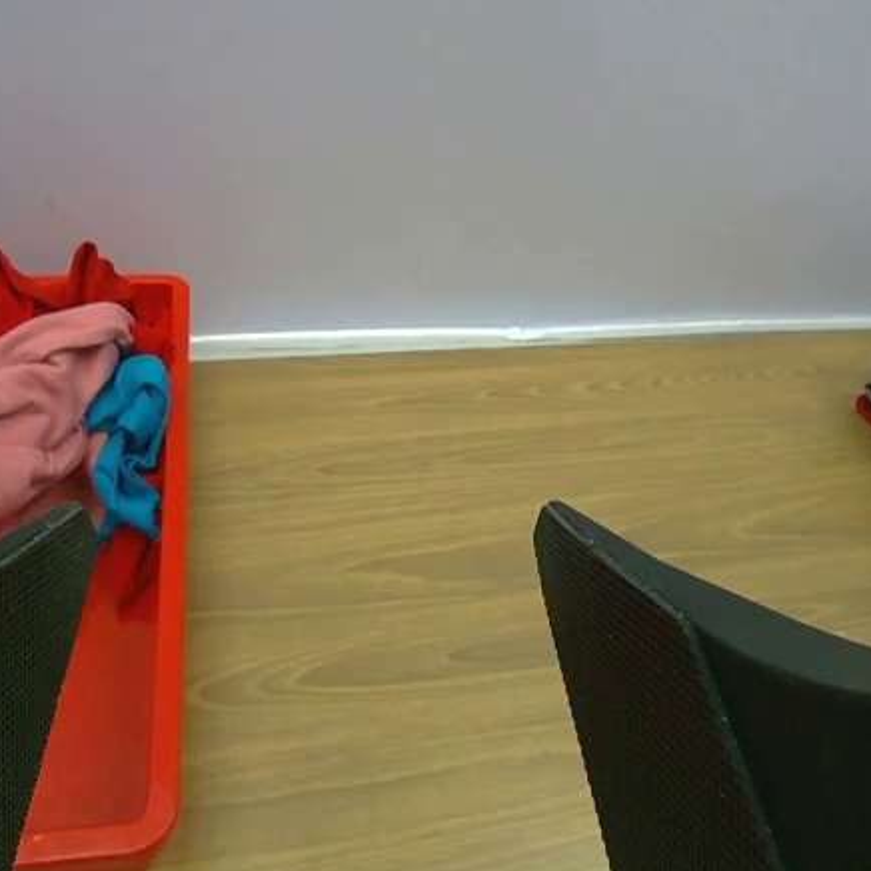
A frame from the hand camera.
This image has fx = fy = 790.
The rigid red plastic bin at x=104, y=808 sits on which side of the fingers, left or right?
left

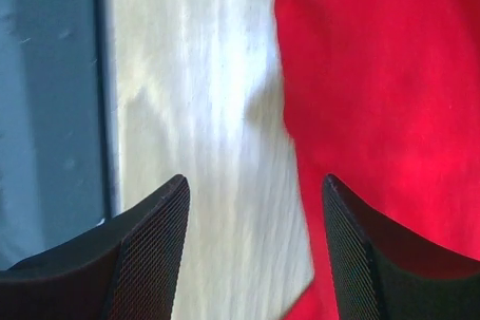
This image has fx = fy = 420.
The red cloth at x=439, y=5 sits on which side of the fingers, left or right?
right

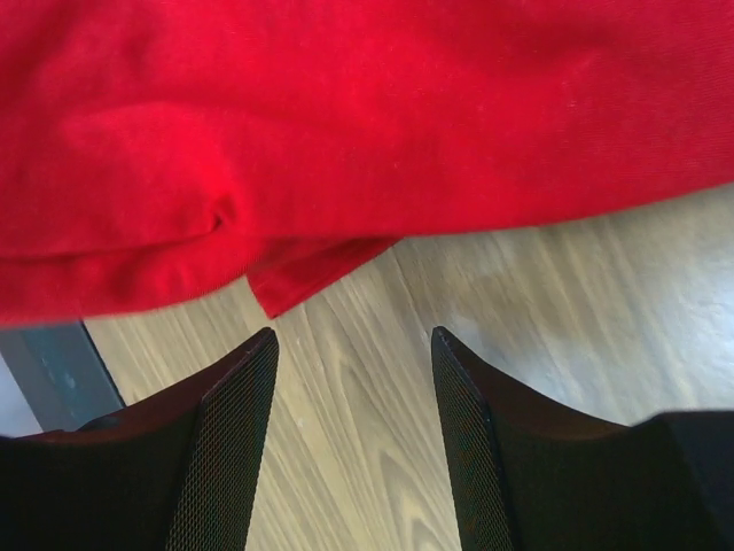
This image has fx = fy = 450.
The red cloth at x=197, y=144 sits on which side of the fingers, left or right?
left

